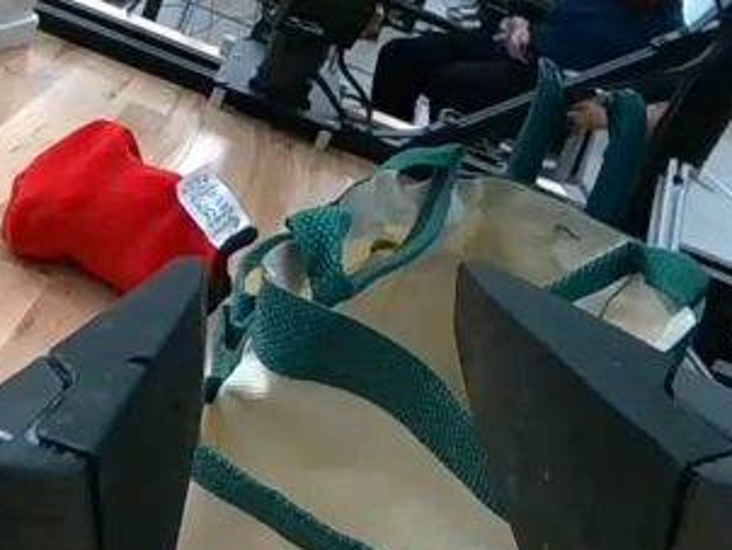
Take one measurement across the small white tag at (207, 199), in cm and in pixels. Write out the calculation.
True span ~ 3.8 cm
Endpoints: (190, 175), (234, 236)
Span in the image = sqrt((234 - 190)**2 + (236 - 175)**2) = 75 px
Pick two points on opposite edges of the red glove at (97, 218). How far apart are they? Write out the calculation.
True span ~ 9.2 cm
Endpoints: (20, 256), (181, 178)
Span in the image = sqrt((181 - 20)**2 + (256 - 178)**2) = 179 px
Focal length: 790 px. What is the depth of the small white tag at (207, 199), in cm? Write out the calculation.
Distance from the camera = focal length * true span / span in the image = 790 * 3.8 / 75 = 40.0 cm
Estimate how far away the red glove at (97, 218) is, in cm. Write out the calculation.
Distance from the camera = focal length * true span / span in the image = 790 * 9.2 / 179 = 40.6 cm
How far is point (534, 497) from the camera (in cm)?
8.2
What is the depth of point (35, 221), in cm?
39.5
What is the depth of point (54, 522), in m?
0.051
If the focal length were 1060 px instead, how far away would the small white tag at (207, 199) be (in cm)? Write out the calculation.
Distance from the camera = focal length * true span / span in the image = 1060 * 3.8 / 75 = 53.7 cm
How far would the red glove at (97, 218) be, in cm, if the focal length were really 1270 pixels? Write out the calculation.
Distance from the camera = focal length * true span / span in the image = 1270 * 9.2 / 179 = 65.3 cm
